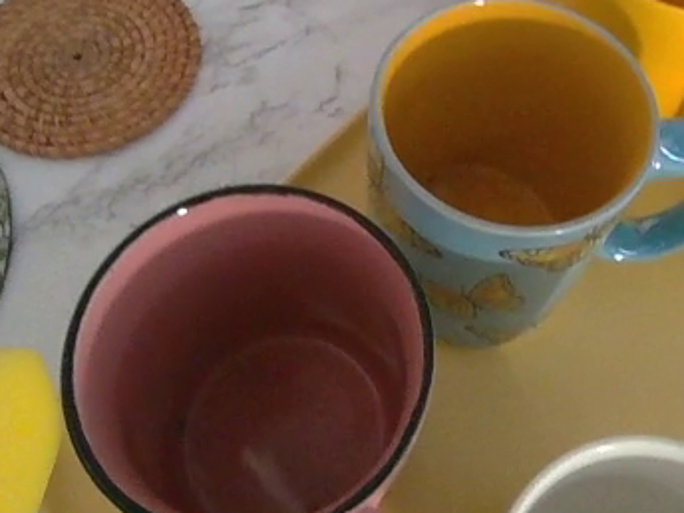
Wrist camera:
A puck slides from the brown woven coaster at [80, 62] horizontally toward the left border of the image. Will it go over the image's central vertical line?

no

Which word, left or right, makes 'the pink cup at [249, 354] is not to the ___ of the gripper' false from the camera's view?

left

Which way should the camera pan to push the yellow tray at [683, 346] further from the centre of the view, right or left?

left

